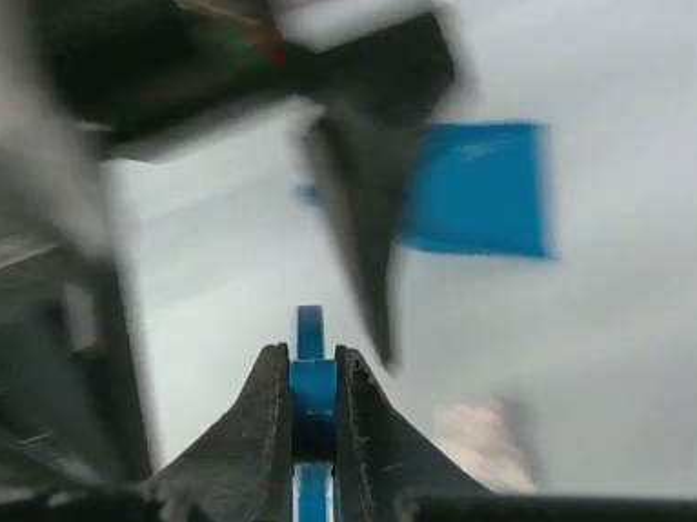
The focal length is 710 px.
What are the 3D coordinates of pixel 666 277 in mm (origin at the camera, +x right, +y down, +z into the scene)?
(209, 10, 477)

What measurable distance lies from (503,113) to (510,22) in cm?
11.8

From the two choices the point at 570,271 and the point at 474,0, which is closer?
the point at 570,271

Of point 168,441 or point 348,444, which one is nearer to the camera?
point 348,444

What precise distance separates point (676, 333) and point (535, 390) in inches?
3.76

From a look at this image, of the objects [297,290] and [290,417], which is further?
[297,290]

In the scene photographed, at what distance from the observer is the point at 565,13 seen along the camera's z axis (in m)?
0.648

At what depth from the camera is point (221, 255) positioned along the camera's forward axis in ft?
1.842

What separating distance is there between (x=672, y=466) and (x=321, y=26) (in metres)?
0.512

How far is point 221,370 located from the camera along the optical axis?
1.638 feet

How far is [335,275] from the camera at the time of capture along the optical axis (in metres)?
0.529

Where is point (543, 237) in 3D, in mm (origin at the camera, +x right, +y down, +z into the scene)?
(137, -18, 513)

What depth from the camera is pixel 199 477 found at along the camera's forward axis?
0.265 ft

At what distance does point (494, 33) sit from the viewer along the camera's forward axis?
652 mm

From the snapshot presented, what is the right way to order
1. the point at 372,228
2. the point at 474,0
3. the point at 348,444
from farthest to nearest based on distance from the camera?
the point at 474,0, the point at 372,228, the point at 348,444

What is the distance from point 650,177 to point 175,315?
36.5cm

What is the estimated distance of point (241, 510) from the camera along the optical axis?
0.230ft

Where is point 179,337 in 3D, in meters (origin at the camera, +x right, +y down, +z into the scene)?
(-0.127, 0.056, 0.522)

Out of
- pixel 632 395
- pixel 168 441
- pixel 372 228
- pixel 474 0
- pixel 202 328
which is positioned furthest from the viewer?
pixel 474 0

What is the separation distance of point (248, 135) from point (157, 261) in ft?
0.478

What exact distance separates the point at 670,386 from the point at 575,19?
0.357m

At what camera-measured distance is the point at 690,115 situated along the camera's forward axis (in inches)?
21.78

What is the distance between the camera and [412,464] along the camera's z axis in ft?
0.281
